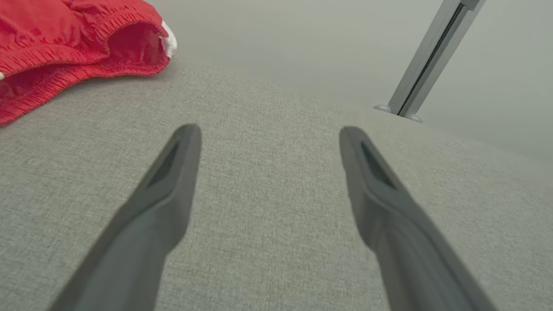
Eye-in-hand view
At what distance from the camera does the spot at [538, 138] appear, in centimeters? The depth is 77.2 centimeters.
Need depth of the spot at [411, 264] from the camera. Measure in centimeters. Somewhere near 6.8 centimeters.
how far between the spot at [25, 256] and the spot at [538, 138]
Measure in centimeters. That's roughly 90.0 centimeters.
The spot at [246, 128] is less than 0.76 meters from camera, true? yes
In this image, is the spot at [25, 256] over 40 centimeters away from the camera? no
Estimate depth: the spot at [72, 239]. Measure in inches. Somewhere near 8.2 inches.
